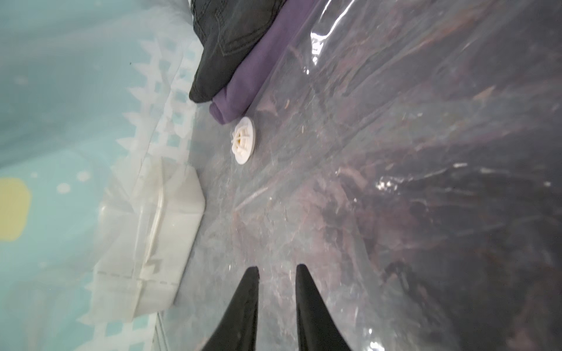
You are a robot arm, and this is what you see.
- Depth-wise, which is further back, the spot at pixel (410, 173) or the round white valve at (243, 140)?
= round white valve at (243, 140)
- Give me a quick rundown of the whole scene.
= A dark two-fingered gripper points into the view from the bottom edge, over a dark surface with shiny, wrinkled clear plastic. A small round white piece lies near folded dark and purple fabric at the top. On the left there's a translucent white container against a pale blue-green patterned surface.
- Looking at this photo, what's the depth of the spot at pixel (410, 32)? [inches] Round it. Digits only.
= 4
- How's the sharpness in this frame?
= Soft and a bit blurry.
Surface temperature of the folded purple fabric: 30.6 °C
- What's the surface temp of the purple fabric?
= The purple fabric's surface is at 30.6 °C.
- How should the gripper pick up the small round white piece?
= Pinch it gently by its rim and avoid snagging the clear plastic around it.
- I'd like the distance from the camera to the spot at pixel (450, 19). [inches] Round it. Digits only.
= 4
